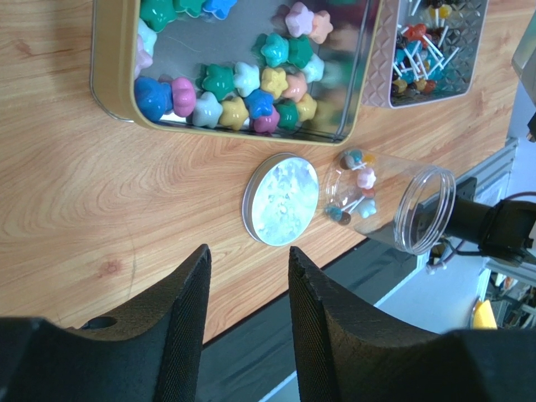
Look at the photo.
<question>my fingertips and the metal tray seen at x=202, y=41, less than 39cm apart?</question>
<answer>yep</answer>
